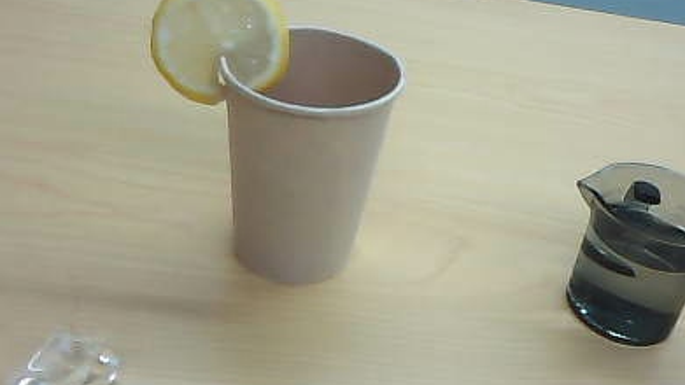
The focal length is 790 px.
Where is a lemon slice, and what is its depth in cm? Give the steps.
Location: (218, 35)
Opposite edges: (149, 39), (289, 39)
Span in the image = 289 - 149 = 140 px
Physical span ≈ 5.3 cm
Distance = focal length × physical span / span in the image = 790 × 5.3 / 140 = 29.9 cm
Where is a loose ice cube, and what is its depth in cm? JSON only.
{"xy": [62, 375], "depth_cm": 28.0}
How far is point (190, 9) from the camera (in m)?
0.30
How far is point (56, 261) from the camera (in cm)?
32.7
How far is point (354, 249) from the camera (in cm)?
36.9
